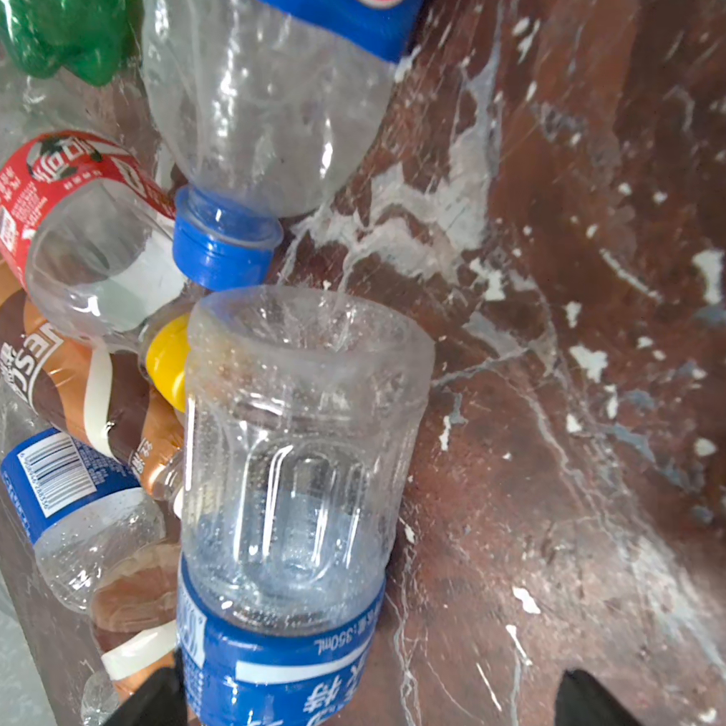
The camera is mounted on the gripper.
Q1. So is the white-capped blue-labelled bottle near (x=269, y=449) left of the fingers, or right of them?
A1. left

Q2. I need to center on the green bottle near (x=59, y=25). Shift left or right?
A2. left

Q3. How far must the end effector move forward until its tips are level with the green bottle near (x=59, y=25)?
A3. 14.9 cm

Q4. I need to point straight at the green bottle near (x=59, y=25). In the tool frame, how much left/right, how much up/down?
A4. left: 10.4 cm; up: 12.6 cm

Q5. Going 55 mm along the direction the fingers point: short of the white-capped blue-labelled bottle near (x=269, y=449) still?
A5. no

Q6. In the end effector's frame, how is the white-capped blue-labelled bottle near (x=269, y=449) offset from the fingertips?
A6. left: 1.9 cm; up: 3.5 cm; forward: 2.9 cm

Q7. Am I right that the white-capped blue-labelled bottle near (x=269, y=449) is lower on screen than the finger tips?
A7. no

